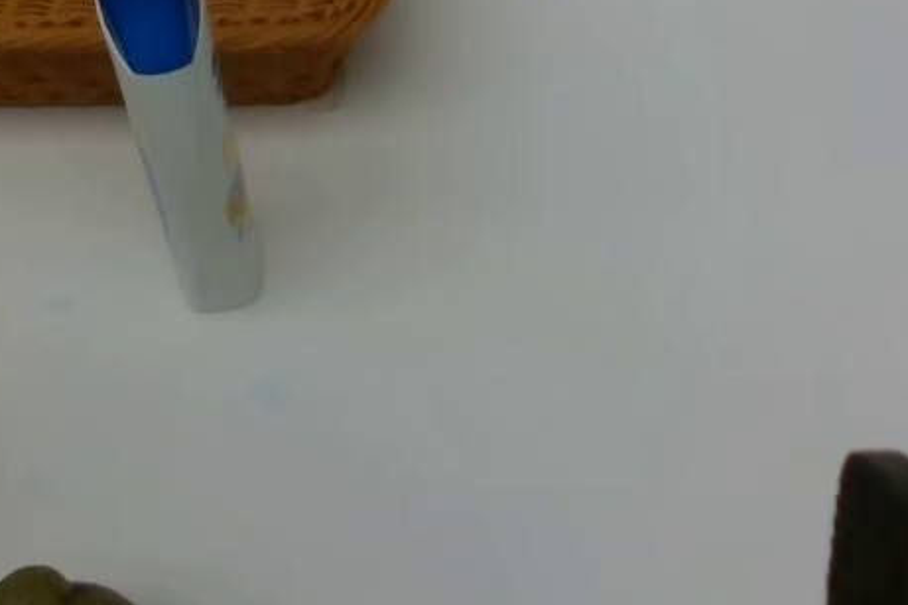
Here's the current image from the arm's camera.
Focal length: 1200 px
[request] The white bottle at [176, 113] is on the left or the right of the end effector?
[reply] left
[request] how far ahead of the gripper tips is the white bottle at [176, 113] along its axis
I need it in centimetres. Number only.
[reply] 26.9
